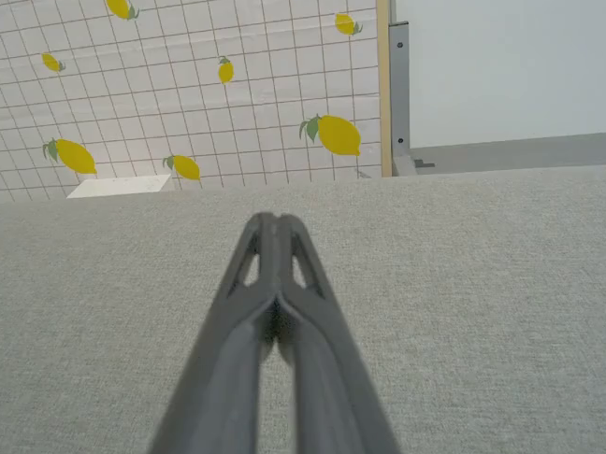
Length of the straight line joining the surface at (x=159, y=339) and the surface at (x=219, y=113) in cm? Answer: 70.8 cm
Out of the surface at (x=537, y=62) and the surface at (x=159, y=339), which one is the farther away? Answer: the surface at (x=537, y=62)
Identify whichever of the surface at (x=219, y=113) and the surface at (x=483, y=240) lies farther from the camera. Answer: the surface at (x=219, y=113)
